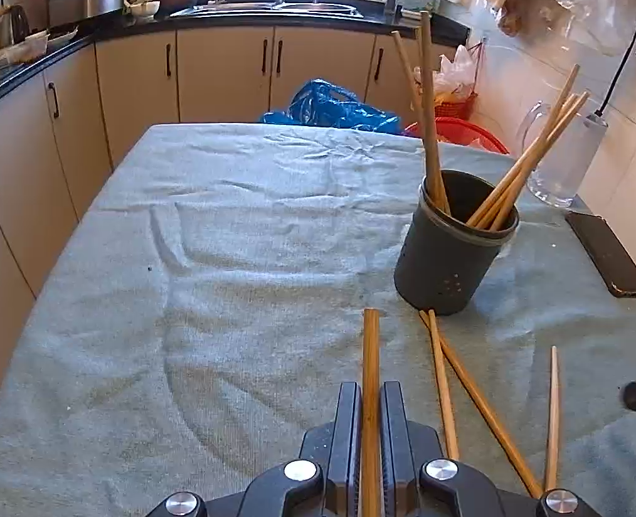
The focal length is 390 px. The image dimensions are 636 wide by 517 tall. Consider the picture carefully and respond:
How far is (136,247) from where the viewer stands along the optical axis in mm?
351

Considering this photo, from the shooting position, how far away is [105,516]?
173mm

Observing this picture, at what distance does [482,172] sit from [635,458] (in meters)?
0.45

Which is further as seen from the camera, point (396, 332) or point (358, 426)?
point (396, 332)

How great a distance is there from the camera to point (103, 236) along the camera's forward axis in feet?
1.18

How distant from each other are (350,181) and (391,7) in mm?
1558

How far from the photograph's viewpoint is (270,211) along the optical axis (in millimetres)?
410

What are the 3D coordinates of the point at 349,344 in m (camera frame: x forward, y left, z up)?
(0.291, -0.024, -0.066)

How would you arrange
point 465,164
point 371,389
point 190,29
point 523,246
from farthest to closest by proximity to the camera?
1. point 190,29
2. point 465,164
3. point 523,246
4. point 371,389

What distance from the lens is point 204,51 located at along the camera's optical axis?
125.6cm

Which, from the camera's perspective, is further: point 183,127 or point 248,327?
point 183,127

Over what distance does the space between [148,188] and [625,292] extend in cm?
59.4

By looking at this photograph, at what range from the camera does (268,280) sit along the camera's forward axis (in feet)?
1.09

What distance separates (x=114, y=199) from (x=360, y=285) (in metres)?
0.30

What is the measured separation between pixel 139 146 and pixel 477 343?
1.660 ft

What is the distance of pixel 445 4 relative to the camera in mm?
1393

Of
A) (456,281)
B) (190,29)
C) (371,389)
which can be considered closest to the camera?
(371,389)

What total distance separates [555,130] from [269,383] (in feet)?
0.97

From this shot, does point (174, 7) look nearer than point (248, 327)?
No

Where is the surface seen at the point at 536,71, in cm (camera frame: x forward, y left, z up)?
(81.8, -55.6, 51.8)

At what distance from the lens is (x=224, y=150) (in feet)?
1.65

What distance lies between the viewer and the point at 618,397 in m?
0.26

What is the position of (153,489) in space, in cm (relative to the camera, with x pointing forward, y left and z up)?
(19.3, 10.9, -13.9)
